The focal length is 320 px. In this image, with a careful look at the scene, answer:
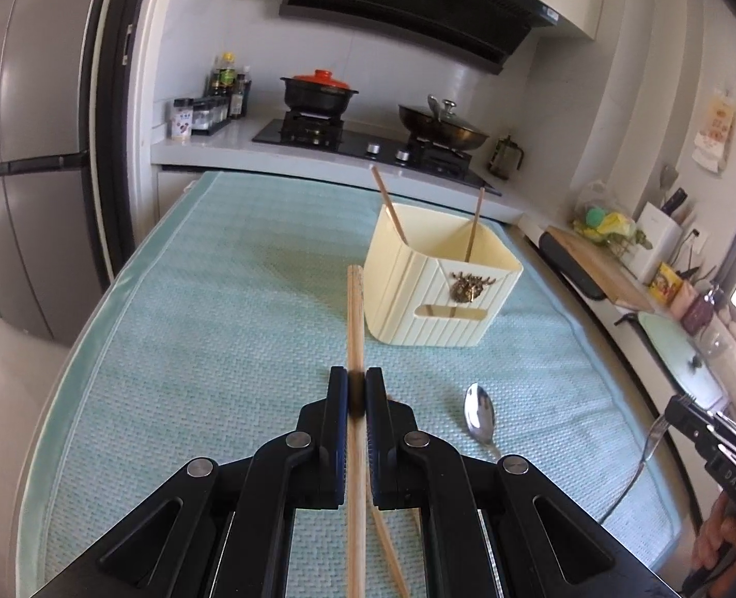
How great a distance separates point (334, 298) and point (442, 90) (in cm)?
113.9

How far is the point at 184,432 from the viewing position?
220 millimetres

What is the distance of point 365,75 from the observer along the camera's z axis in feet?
3.337

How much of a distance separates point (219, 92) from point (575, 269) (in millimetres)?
1189

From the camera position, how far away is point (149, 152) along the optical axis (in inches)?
22.59

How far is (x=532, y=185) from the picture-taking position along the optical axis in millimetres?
1073

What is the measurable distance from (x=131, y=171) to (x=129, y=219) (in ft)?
0.414

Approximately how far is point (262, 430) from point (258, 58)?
1.250 metres

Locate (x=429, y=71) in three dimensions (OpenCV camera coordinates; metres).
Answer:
(0.257, -0.909, 1.025)

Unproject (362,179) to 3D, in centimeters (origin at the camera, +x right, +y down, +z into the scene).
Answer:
(-1.2, -28.5, 72.7)

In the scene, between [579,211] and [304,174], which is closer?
[304,174]

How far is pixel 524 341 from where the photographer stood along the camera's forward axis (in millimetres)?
448

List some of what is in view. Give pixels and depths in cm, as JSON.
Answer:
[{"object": "wooden chopstick", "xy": [354, 316], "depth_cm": 14.4}, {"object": "cream utensil holder", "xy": [439, 285], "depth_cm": 31.9}, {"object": "teal mat", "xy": [201, 316], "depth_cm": 32.4}, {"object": "spoon", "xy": [480, 414], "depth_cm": 29.9}]

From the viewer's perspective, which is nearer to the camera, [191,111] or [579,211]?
[191,111]

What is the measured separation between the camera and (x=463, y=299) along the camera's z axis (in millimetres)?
336

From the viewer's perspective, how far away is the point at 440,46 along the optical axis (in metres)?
0.893

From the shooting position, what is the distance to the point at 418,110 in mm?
849

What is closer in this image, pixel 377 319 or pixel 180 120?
pixel 377 319
